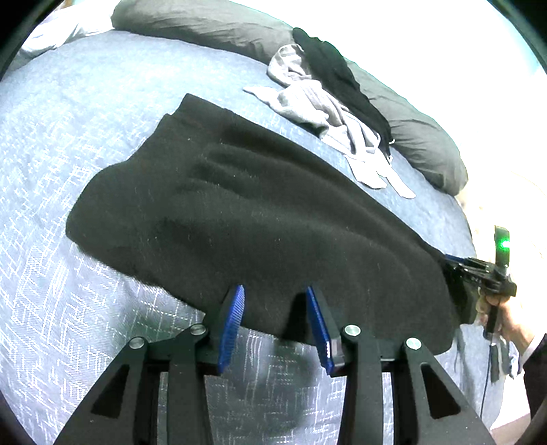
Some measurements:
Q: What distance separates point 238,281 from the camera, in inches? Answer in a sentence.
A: Point 238,281 sits about 5 inches away.
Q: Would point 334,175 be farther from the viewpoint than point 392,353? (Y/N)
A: Y
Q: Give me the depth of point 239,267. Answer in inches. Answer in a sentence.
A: Its depth is about 5 inches.
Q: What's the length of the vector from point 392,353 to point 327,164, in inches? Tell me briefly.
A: Close to 8 inches.
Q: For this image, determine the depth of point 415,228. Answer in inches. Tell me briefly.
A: Looks like 16 inches.
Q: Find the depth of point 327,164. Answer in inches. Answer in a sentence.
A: It's about 9 inches away.
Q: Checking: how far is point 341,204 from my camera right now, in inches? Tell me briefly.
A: Close to 8 inches.
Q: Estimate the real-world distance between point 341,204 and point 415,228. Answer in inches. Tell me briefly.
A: Looks like 13 inches.
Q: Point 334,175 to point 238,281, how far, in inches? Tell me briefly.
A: Somewhere around 7 inches.
